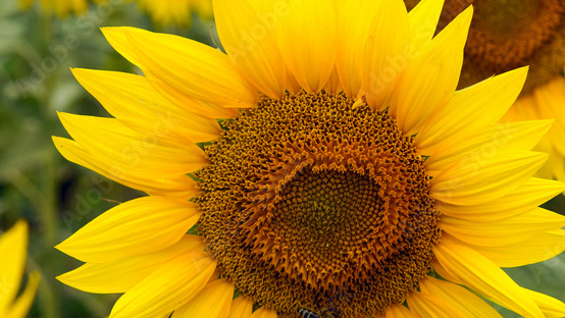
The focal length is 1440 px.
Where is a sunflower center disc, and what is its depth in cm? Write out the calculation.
Pixel: (317, 208)
Opposite edges: (209, 145), (427, 271)
Span in pixels = √((427 - 209)² + (271 - 145)²) = 252 px
Real span ≈ 9.0 cm
Distance = focal length × real span / span in pixels = 1440 × 9.0 / 252 = 51.4 cm
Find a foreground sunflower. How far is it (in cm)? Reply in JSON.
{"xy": [316, 206], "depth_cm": 52.1}
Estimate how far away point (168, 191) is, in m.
0.52
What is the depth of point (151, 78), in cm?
50.5
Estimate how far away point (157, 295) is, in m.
0.50
